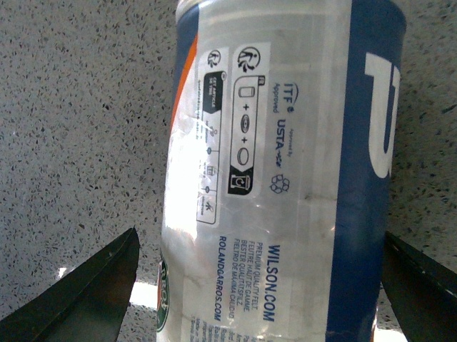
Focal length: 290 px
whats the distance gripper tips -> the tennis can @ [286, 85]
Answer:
Estimated at 5.5 cm.
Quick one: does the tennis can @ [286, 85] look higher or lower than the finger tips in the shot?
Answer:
In the shot, the tennis can @ [286, 85] appears higher than the finger tips.
